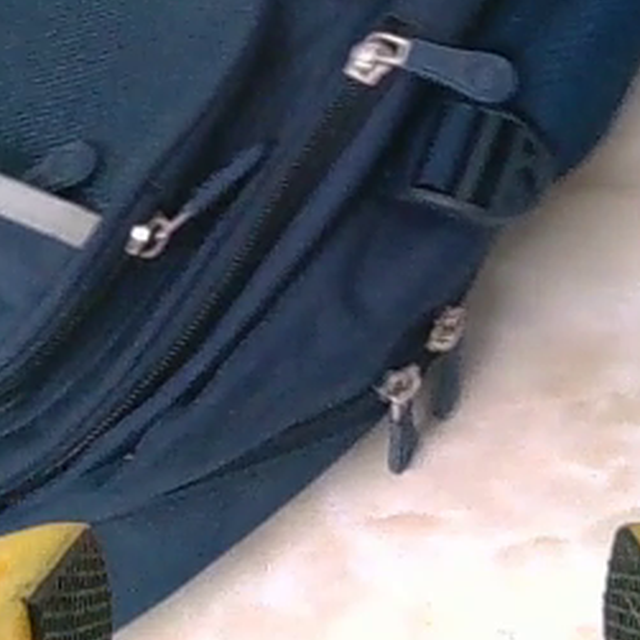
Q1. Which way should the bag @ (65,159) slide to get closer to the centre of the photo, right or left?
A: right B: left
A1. A

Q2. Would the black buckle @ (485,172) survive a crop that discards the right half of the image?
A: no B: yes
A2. A

